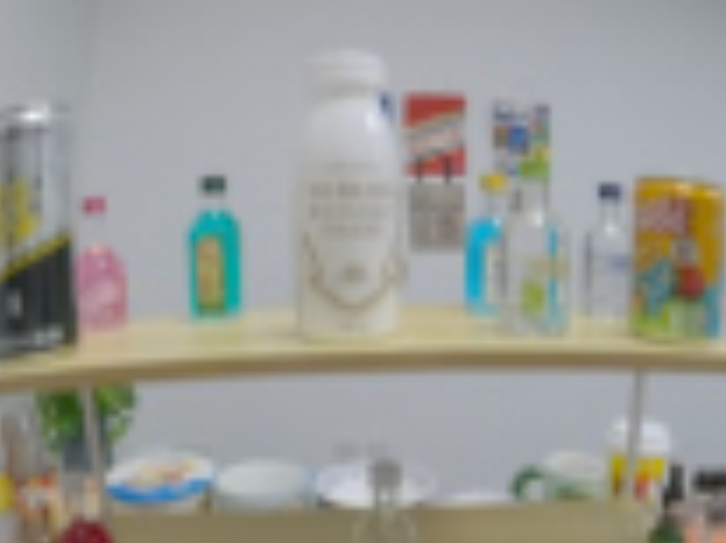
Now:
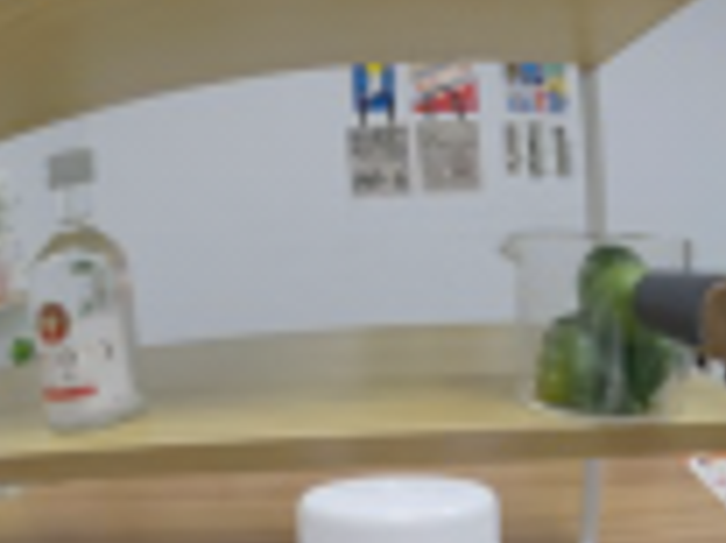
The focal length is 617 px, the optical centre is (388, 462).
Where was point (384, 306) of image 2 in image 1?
hidden
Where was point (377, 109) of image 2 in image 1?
hidden
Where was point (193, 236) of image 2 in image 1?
hidden
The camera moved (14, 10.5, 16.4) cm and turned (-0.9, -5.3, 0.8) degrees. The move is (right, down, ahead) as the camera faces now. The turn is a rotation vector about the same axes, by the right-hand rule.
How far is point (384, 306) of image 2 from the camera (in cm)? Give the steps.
In image 1: hidden, so can't triangulate
Depth ≈ 194.3 cm
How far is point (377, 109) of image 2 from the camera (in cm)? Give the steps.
In image 1: hidden, so can't triangulate
Depth ≈ 171.0 cm
